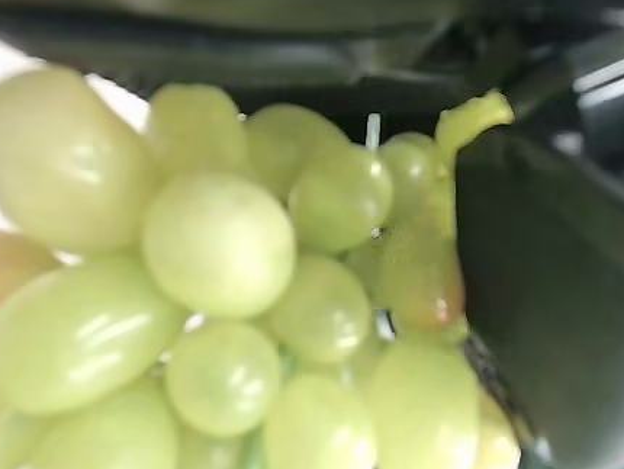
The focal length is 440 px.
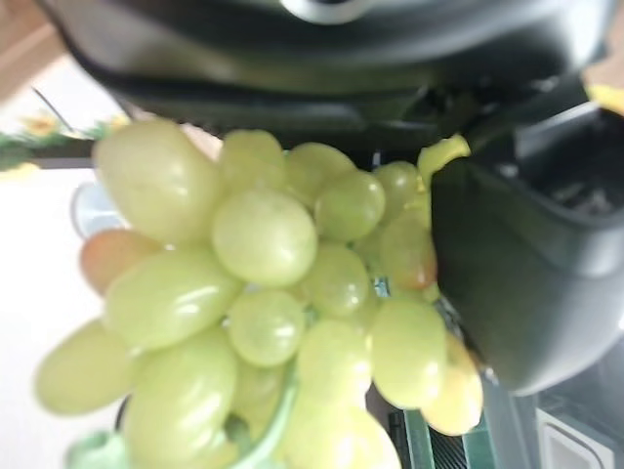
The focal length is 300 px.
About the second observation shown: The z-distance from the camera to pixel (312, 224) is 66 mm.
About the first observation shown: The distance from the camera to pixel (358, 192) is 69 mm.
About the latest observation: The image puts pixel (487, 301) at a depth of 63 mm.
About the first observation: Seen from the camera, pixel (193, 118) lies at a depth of 66 mm.
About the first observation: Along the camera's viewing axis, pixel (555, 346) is 63 mm out.
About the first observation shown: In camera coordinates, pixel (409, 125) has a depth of 89 mm.
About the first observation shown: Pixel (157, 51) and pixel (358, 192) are 36 mm apart.
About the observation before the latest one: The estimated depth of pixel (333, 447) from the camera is 62 mm.
